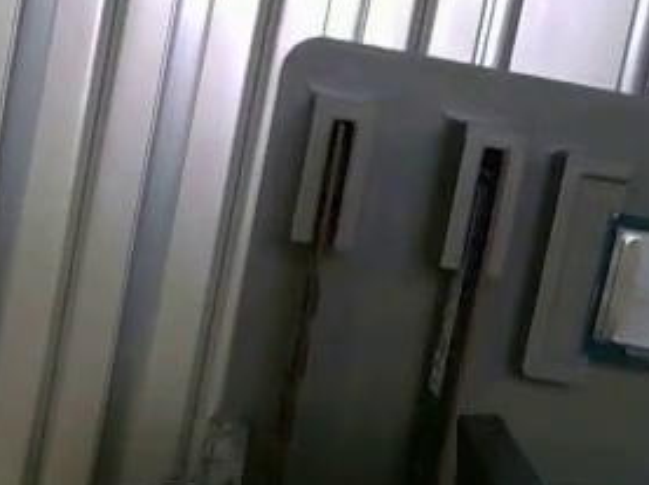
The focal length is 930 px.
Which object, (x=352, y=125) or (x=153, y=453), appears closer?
(x=352, y=125)

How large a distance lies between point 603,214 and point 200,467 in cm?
12.6

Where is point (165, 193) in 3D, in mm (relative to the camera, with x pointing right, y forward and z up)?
(-43, 245, 13)

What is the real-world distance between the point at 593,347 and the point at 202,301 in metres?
0.102

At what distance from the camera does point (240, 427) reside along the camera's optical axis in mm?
248

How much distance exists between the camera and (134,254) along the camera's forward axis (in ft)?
0.811

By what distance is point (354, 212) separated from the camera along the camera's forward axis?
8.74 inches

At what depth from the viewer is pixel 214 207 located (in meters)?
0.246

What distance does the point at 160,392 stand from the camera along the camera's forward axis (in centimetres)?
25.3

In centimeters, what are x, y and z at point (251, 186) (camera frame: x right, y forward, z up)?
(-1.9, 24.5, 1.5)

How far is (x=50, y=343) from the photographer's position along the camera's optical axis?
0.818 feet

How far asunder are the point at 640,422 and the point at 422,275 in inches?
2.82

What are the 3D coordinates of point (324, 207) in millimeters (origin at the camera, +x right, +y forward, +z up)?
(0, 223, 9)

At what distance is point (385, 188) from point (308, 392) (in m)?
0.057

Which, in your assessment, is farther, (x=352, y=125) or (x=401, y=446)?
(x=401, y=446)

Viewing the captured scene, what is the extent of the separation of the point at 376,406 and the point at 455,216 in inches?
2.27

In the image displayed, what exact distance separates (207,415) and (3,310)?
6.2 cm

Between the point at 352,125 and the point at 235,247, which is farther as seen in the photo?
the point at 235,247

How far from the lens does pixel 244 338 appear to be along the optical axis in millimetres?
245

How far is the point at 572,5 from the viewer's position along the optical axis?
0.242 meters

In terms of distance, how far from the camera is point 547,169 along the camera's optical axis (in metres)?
0.238
